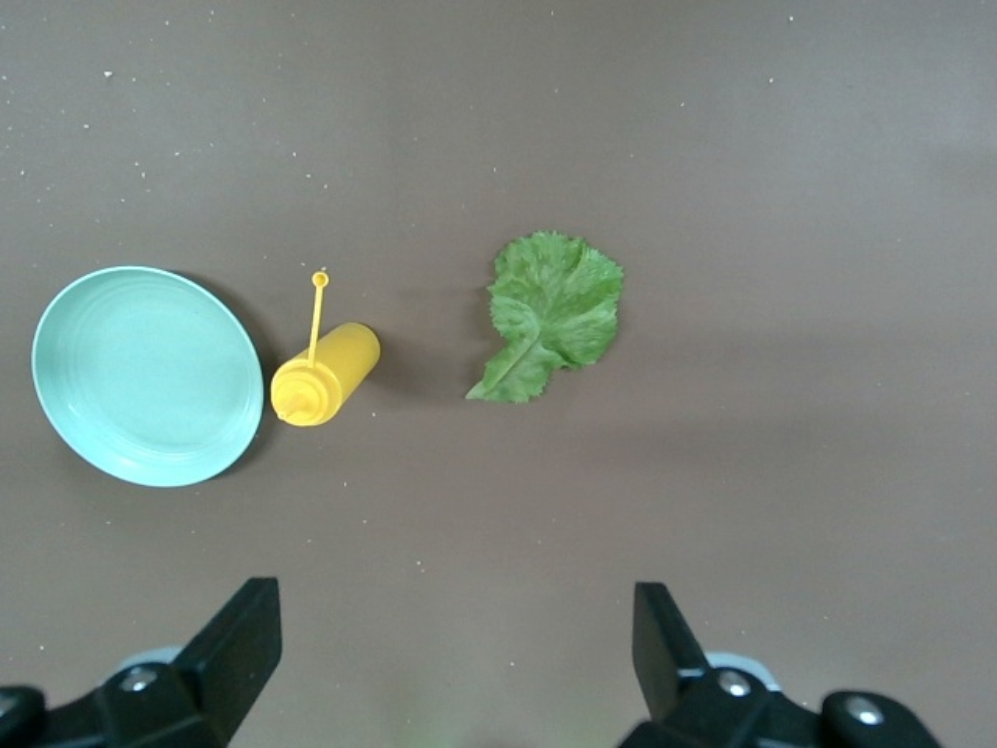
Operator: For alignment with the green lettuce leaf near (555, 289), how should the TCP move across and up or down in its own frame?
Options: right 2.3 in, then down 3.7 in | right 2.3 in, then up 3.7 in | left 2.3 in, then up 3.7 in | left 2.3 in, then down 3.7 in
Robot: right 2.3 in, then up 3.7 in
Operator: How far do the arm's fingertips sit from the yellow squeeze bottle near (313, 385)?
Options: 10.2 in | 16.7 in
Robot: 10.2 in
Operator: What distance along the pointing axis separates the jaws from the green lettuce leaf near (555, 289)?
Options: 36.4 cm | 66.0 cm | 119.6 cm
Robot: 36.4 cm
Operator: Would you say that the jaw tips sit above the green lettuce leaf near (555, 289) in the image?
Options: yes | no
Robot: no
